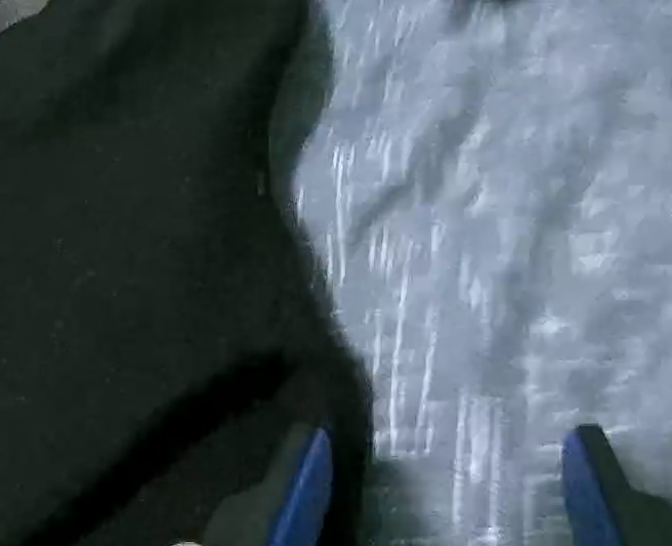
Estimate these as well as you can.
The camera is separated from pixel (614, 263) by 15.2 cm.
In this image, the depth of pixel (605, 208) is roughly 15.9 cm.
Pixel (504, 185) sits 16.9 cm from the camera.
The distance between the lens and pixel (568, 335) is 14.7 cm.
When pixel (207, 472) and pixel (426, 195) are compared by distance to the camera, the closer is pixel (207, 472).
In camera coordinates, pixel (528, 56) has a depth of 18.5 cm.
